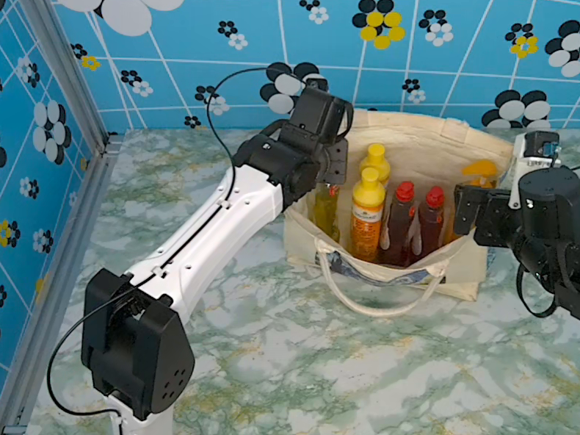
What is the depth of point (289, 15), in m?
1.043
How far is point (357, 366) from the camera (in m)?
0.903
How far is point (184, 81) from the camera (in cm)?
115.9
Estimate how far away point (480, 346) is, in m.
0.924
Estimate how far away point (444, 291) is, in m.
0.973
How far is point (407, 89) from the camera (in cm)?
117.9
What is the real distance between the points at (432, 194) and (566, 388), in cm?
38.3
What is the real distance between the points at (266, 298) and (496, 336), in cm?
40.9
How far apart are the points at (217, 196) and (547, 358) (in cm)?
65.6
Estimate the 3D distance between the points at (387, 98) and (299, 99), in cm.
57.2
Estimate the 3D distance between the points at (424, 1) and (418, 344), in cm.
62.2
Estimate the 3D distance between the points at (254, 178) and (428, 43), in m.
0.644
